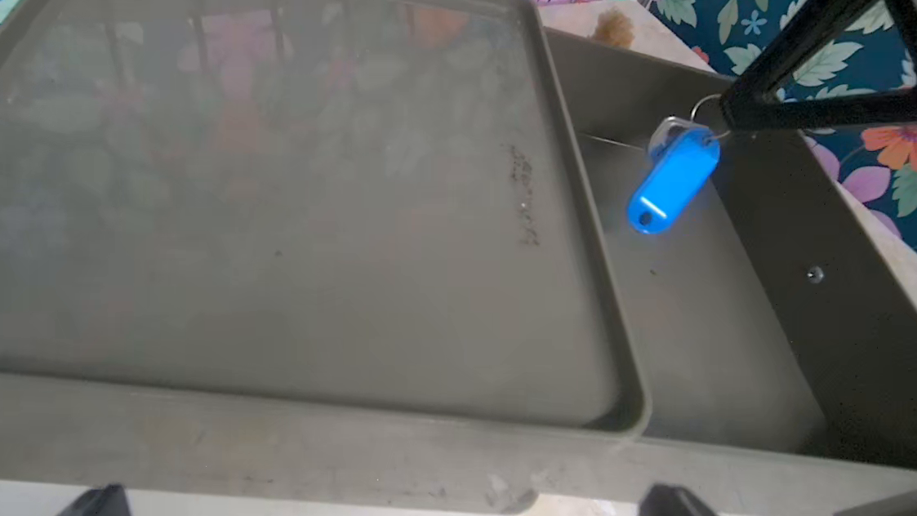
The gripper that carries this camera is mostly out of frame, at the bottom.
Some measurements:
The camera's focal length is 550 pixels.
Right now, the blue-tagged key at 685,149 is 20.6cm from the gripper tips.
